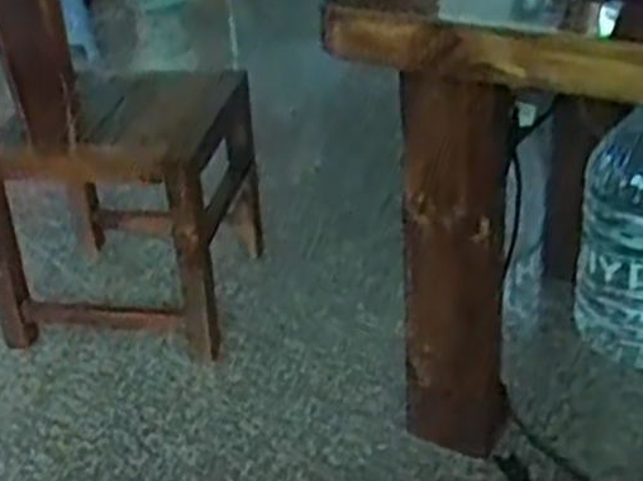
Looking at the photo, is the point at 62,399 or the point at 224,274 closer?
the point at 62,399

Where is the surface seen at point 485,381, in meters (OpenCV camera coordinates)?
(0.255, 0.220, 1.577)

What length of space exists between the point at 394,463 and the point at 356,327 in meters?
0.436

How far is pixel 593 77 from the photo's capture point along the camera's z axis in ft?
3.650

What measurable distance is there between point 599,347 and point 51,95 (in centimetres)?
116.3

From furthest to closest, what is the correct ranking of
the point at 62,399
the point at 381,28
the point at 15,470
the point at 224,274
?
the point at 224,274 → the point at 62,399 → the point at 15,470 → the point at 381,28

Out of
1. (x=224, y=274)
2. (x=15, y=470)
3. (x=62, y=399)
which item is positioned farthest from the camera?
(x=224, y=274)

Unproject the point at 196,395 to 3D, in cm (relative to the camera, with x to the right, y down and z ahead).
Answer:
(-22.0, 27.3, 174.3)

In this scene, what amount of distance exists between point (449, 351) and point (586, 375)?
0.360 meters

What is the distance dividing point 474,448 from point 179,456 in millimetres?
468

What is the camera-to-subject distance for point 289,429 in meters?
1.678

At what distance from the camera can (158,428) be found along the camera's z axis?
1.667 meters

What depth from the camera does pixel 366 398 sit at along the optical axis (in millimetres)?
1766

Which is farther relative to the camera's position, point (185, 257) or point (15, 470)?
point (185, 257)

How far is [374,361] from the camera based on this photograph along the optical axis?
186.6 cm

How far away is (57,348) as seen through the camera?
6.245ft

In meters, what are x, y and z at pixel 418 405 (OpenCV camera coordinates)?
(0.148, 0.254, 1.548)

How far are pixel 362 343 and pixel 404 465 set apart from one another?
1.285 feet

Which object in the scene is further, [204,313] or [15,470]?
[204,313]

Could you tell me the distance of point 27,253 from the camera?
7.303 feet

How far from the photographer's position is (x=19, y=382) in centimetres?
181.5

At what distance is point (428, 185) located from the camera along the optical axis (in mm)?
1662

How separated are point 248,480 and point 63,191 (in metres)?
0.927
